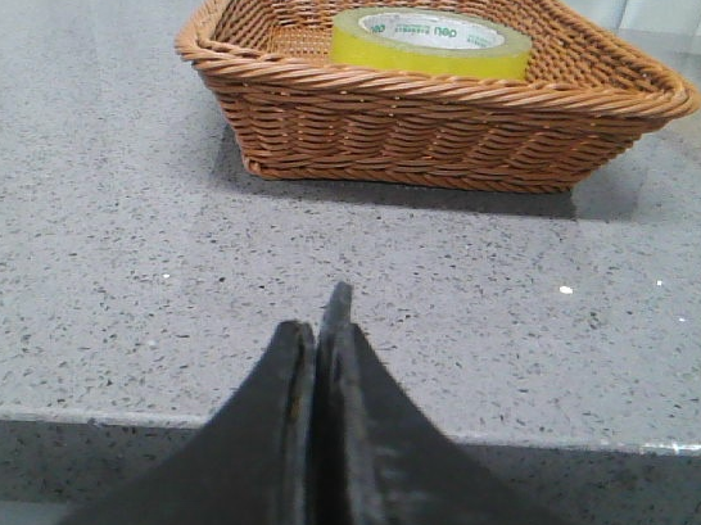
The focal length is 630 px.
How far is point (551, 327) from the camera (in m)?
0.235
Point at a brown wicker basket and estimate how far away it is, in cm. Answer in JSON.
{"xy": [307, 117], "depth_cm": 28.1}
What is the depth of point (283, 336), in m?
0.113
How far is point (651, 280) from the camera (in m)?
0.269
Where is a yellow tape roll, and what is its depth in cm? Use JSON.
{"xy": [465, 37], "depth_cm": 38.6}
